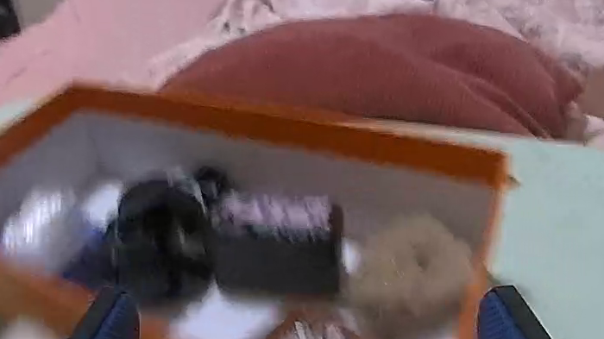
(1) Turning the image 90 degrees clockwise, in which half would the tan fluffy pom-pom land, bottom or top?
Solution: bottom
(2) Sweeping a sheet leftward across the whole view, which ends up covered last: the tan fluffy pom-pom or the dark patterned block at (277,244)?
Solution: the dark patterned block
